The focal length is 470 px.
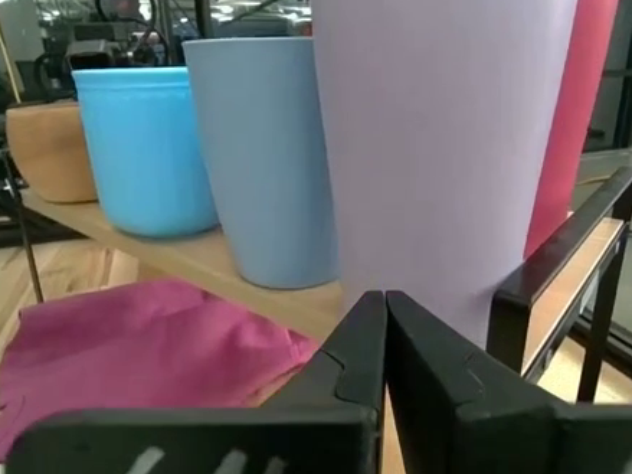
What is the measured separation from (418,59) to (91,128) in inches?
8.00

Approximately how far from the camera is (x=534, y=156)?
0.134m

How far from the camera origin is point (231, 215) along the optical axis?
203 mm

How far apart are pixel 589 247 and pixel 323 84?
0.179 metres

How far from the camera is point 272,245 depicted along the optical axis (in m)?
0.201

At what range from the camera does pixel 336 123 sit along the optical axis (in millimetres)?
140

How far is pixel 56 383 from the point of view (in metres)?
0.381

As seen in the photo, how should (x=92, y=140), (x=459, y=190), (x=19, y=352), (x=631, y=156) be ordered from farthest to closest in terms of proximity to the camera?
(x=631, y=156) > (x=19, y=352) > (x=92, y=140) > (x=459, y=190)

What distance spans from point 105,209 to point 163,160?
54 mm

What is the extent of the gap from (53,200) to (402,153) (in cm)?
30.4

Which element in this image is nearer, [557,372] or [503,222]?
[503,222]

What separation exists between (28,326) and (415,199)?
428 mm

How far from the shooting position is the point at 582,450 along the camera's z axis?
0.034m

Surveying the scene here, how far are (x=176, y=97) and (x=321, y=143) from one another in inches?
4.08

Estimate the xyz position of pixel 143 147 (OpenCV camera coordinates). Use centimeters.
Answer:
(-9.0, -4.7, 25.0)

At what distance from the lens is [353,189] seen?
0.146 meters

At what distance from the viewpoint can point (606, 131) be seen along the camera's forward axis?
4.785 m

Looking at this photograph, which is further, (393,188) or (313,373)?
(393,188)

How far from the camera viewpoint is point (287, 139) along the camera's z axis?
17.7 cm

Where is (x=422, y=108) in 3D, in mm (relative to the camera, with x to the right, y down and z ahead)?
(29, -35, 124)

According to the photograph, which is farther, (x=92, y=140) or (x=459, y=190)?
(x=92, y=140)

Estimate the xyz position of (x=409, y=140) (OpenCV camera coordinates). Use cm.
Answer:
(2.6, -2.7, 12.9)

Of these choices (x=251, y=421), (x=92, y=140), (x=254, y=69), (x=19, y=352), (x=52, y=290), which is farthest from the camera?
(x=52, y=290)
